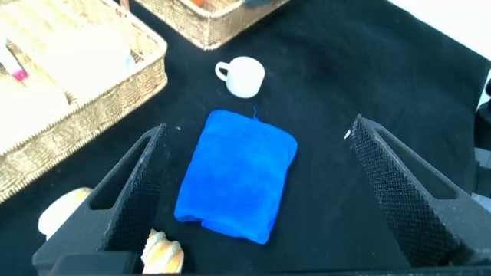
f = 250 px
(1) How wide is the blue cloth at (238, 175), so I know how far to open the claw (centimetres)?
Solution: The width of the blue cloth at (238, 175) is 11.4 centimetres.
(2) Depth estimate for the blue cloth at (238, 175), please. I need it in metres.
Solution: In this image, the depth of the blue cloth at (238, 175) is roughly 0.289 metres.
